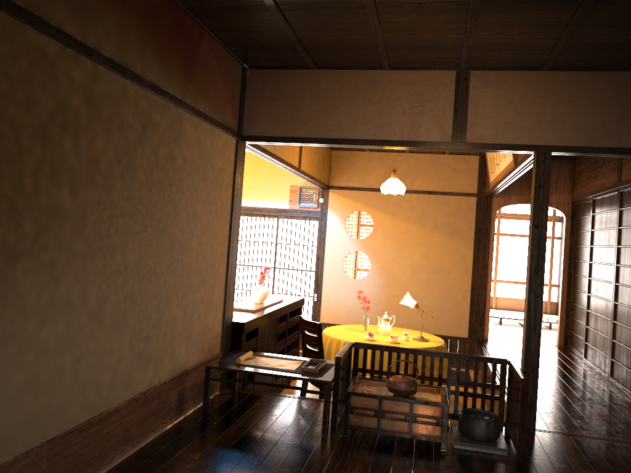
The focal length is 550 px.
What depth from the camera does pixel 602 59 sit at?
12.1 ft

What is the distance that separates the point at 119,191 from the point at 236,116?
1730 millimetres

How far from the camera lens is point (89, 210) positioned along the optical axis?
2.54 meters

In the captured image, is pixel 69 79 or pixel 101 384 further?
pixel 101 384

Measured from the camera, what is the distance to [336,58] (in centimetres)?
406

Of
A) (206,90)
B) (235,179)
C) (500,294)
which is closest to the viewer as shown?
(206,90)

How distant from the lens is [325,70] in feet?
14.1

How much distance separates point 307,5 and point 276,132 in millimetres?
1347

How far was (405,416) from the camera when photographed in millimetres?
3443

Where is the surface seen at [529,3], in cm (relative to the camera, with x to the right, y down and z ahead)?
(115, -117, 294)

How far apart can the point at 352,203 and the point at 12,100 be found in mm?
6330

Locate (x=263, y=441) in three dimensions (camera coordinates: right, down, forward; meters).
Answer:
(-0.32, 1.35, 3.34)

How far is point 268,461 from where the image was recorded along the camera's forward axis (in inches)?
120

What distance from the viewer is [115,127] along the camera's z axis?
106 inches

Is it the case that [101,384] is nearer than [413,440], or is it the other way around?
[101,384]

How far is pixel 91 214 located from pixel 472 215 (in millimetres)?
6167

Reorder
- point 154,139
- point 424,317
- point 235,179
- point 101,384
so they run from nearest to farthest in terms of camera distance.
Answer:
point 101,384 < point 154,139 < point 235,179 < point 424,317

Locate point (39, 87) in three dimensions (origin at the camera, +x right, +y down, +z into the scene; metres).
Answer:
(-1.10, -0.53, 2.17)

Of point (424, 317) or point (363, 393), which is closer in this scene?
point (363, 393)

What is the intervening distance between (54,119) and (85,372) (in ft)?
3.90

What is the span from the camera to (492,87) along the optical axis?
13.3ft

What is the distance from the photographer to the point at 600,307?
19.9 ft

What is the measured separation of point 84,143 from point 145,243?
763 millimetres
